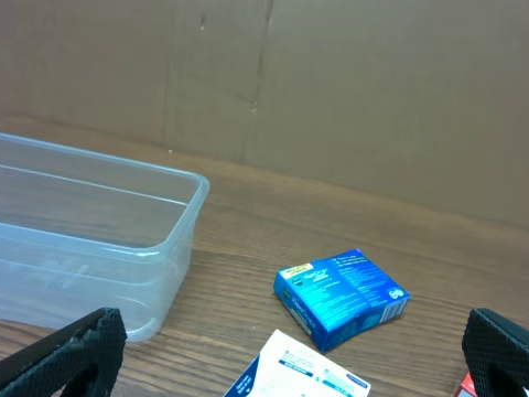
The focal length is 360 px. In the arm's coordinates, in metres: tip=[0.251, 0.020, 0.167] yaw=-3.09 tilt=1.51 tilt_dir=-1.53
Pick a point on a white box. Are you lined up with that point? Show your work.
White box: at (298, 374)
Where the gripper would land if lowered vertically: below the picture
Error right in the picture ~ 0.035 m
Error up in the picture ~ 0.092 m
Picture right, in the arm's axes = (cos(yaw), sin(yaw)) = (cos(-3.09), sin(-3.09)) = (-0.999, -0.052)
Picture up, in the arm's axes = (-sin(yaw), cos(yaw)) = (0.052, -0.999)
Move = error right * picture right + error up * picture up = 0.035 * (-0.999, -0.052) + 0.092 * (0.052, -0.999) = (-0.030, -0.094) m
New position = tip + move = (0.251, 0.020) + (-0.030, -0.094) = (0.221, -0.074) m
Distance to move = sqrt((-0.030)**2 + (-0.094)**2) = 0.099 m
Lined up (within 0.02 m)? 0.099 >= 0.02, so no
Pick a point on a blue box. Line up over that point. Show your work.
Blue box: at (341, 297)
Where the gripper would land if lowered vertically: below the picture
Error right in the picture ~ 0.079 m
Error up in the picture ~ 0.182 m
Picture right, in the arm's axes = (cos(yaw), sin(yaw)) = (cos(-3.09), sin(-3.09)) = (-0.999, -0.052)
Picture up, in the arm's axes = (-sin(yaw), cos(yaw)) = (0.052, -0.999)
Move = error right * picture right + error up * picture up = 0.079 * (-0.999, -0.052) + 0.182 * (0.052, -0.999) = (-0.069, -0.186) m
New position = tip + move = (0.251, 0.020) + (-0.069, -0.186) = (0.182, -0.166) m
Distance to move = sqrt((-0.069)**2 + (-0.186)**2) = 0.198 m
Lined up before moving (within 0.02 m)? 0.198 >= 0.02, so no
